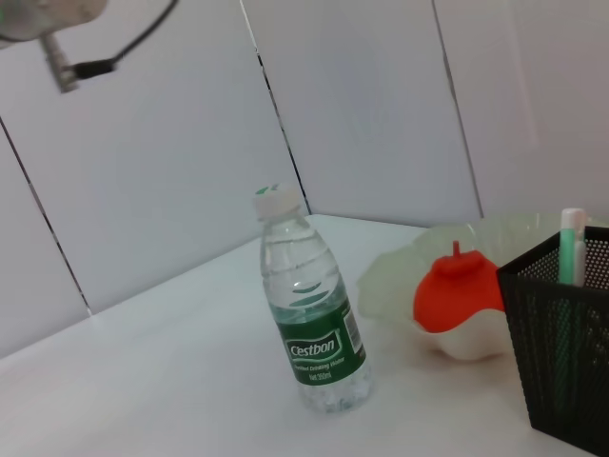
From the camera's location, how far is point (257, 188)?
101.4cm

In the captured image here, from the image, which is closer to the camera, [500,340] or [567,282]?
[567,282]

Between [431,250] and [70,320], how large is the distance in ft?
1.891

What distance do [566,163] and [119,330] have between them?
1.931 ft

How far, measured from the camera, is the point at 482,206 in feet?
2.324

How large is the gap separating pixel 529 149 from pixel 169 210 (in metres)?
0.565

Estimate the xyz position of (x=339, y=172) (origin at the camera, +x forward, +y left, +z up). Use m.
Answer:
(0.941, -0.046, 0.093)

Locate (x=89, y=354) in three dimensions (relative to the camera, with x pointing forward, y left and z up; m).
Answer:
(0.733, 0.279, -0.158)

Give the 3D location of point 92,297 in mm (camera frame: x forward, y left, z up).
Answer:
(890, 334, -104)

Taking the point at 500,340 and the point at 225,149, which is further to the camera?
the point at 225,149

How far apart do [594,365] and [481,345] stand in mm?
121

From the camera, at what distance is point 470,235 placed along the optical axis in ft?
1.960

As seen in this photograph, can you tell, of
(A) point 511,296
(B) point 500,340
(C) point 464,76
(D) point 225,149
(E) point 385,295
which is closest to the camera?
(A) point 511,296

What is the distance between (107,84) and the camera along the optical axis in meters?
0.866

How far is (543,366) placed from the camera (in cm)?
33.6

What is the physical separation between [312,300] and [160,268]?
57.4 cm

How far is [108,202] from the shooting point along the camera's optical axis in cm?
88.7

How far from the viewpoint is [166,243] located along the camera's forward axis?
0.941 m

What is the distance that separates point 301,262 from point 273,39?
23.68 inches

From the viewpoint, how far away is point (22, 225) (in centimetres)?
83.0

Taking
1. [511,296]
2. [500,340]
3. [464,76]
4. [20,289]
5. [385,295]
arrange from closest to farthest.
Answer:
[511,296] < [500,340] < [385,295] < [464,76] < [20,289]

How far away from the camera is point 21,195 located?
2.708 ft

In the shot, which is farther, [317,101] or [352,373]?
[317,101]
